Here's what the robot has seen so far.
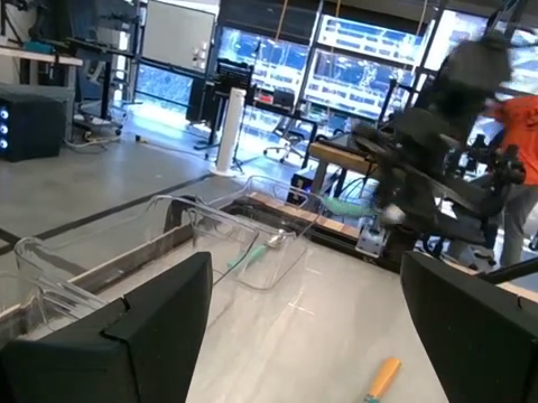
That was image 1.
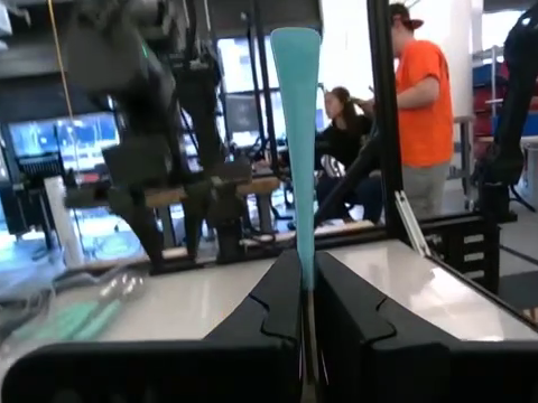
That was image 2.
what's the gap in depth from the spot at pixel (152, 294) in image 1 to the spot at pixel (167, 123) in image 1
About 4.70m.

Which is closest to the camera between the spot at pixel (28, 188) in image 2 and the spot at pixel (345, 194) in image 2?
The closer one is the spot at pixel (345, 194) in image 2.

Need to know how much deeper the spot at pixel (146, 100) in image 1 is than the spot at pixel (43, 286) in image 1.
4.37m behind.

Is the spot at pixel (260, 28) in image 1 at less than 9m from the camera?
yes

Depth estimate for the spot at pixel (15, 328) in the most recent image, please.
That's 0.55m.

